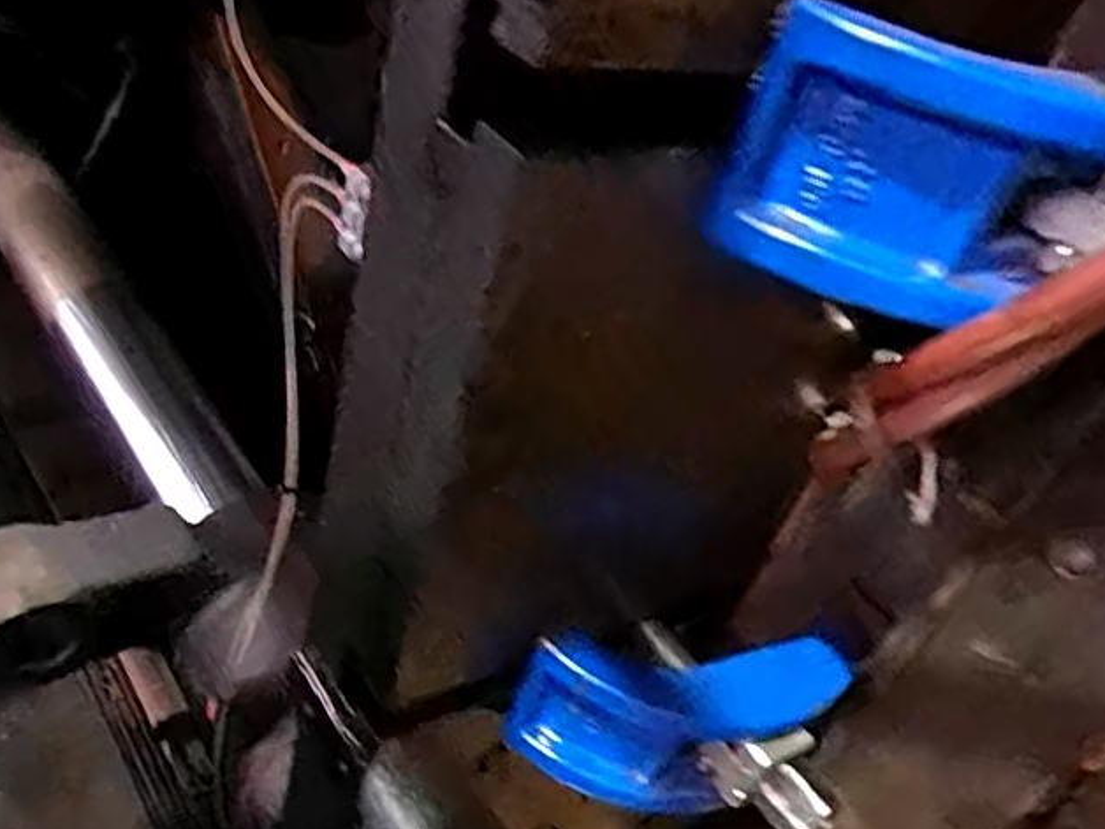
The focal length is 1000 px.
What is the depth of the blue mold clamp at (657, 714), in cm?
49.8
